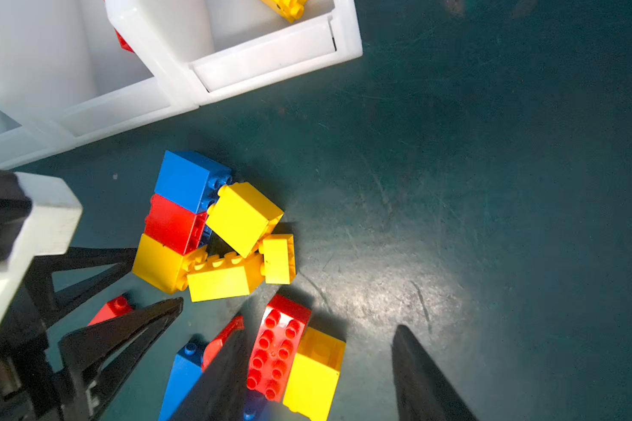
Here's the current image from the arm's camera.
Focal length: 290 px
right or left: to end up in the horizontal centre of the frame, which way does the small blue brick seen at (x=193, y=177) move?
Answer:
right
i'm wondering: would 4 inches forward leave the fingertips short of the yellow lego seen at (x=319, y=357)? Answer yes or no.
Answer:
no
In the wrist camera image, does the small blue brick seen at (x=193, y=177) need to be moved right or left to be at the yellow lego seen at (x=319, y=357)?
Answer:
right
Against the red lego seen at (x=284, y=321), is the small blue brick seen at (x=193, y=177) down or up in the picture?
Answer:
up
The yellow lego seen at (x=319, y=357) won't move. To reach it, does the small blue brick seen at (x=193, y=177) go up or down in the image?
Answer:
down
So in this frame, is the red lego seen at (x=284, y=321) off to the left or the right of the gripper?
Answer:
left
